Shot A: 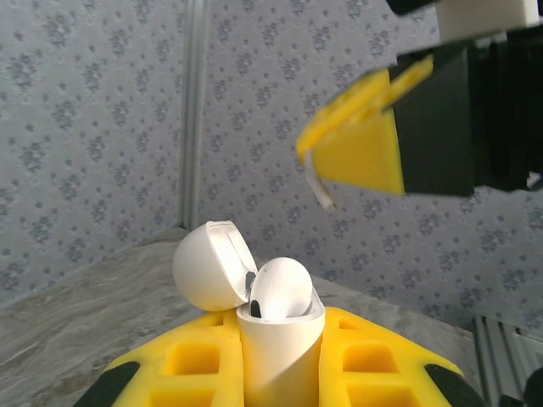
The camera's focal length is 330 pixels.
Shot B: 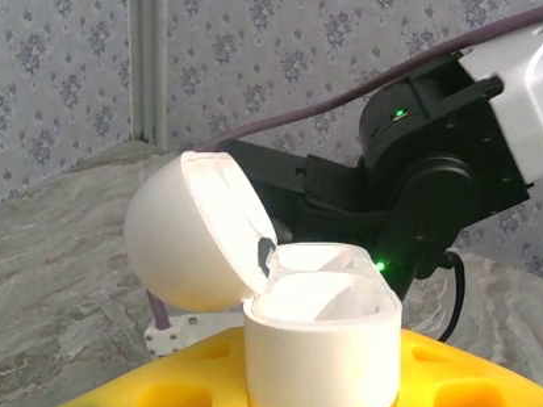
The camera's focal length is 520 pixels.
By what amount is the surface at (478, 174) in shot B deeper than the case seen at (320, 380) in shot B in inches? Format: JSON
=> {"value_in": 5.9}
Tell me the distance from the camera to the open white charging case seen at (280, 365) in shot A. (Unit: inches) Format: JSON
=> {"value_in": 2.5}
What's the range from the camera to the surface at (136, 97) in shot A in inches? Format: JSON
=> {"value_in": 27.0}
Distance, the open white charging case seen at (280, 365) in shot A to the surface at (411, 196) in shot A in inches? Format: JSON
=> {"value_in": 26.2}
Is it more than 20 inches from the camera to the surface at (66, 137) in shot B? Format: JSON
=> {"value": true}
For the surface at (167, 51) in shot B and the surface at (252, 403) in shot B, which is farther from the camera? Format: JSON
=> {"value": "surface at (167, 51) in shot B"}
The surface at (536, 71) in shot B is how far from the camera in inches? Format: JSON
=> {"value_in": 7.6}
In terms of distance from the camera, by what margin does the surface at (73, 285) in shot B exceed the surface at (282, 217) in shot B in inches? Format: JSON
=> {"value_in": 12.3}
